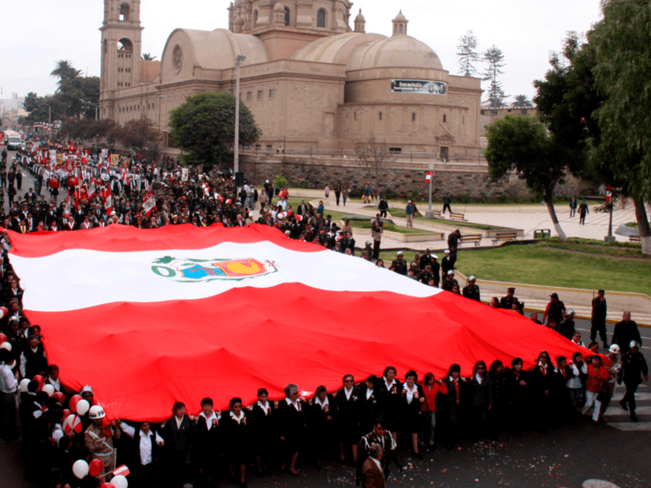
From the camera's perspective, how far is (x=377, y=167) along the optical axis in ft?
158

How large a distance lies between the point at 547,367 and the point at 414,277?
7593mm

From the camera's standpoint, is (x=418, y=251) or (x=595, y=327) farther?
(x=418, y=251)

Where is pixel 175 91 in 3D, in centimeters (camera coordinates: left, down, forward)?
(1520, -1550, 7274)

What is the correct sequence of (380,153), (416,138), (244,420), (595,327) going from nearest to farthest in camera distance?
(244,420)
(595,327)
(380,153)
(416,138)

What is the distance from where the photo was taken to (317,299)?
15.2 metres

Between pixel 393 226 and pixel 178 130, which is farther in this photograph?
pixel 178 130

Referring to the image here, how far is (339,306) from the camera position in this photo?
48.7 ft

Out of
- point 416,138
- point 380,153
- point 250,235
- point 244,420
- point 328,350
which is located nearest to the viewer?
point 244,420

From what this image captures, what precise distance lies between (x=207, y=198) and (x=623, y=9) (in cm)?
1735

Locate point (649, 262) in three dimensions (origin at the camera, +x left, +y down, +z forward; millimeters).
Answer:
(-12019, 672, 26785)

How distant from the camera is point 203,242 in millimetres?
20796

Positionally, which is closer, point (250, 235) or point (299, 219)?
point (250, 235)

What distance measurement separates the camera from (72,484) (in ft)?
26.3

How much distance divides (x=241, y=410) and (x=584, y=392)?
6473 millimetres

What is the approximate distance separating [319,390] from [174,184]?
1017 inches

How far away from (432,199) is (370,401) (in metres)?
41.1

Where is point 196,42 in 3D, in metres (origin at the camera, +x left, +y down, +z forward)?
(12.71, -19.84, 70.57)

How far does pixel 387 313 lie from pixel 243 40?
62.8 meters

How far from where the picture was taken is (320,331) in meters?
13.2

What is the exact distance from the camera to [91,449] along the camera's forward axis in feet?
28.0

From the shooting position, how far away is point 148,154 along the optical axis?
67099mm

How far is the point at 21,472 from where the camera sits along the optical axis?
9.60m
